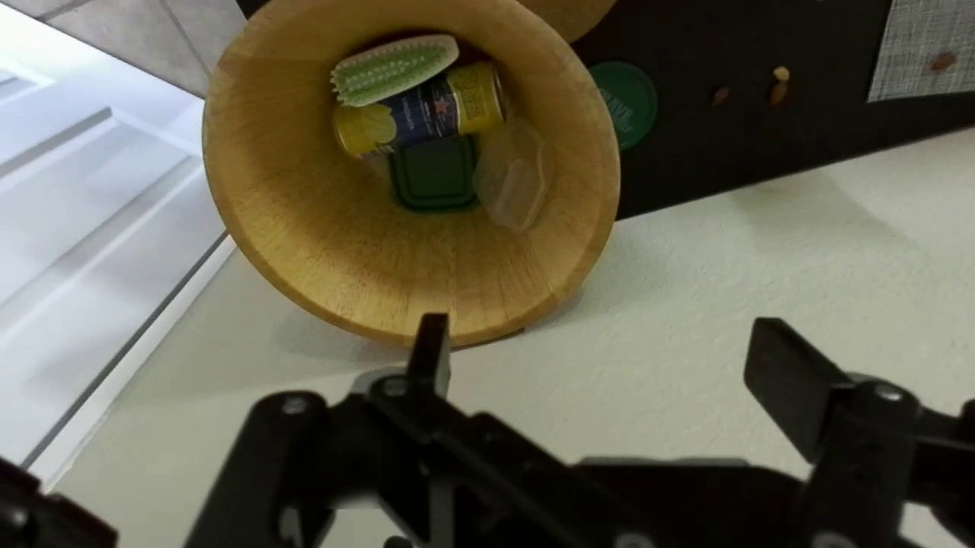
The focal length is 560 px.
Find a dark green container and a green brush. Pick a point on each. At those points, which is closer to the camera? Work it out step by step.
Dark green container: pixel (434, 174), depth ≈ 55.5 cm
Green brush: pixel (392, 68), depth ≈ 44.1 cm
Compare the depths: 44.1 < 55.5
Closer to the camera: green brush
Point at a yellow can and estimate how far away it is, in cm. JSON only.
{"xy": [420, 109], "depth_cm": 46.8}
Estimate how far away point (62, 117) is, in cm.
108.8
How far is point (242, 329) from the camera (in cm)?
65.6
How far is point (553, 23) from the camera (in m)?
0.482
